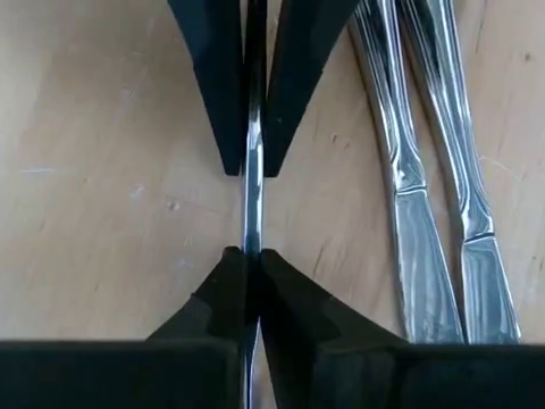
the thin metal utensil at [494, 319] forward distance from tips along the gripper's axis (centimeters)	0.8
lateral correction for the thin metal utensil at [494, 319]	right
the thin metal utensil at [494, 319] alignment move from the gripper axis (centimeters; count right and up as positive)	(8.5, -2.7)
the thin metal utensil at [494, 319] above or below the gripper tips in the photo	below
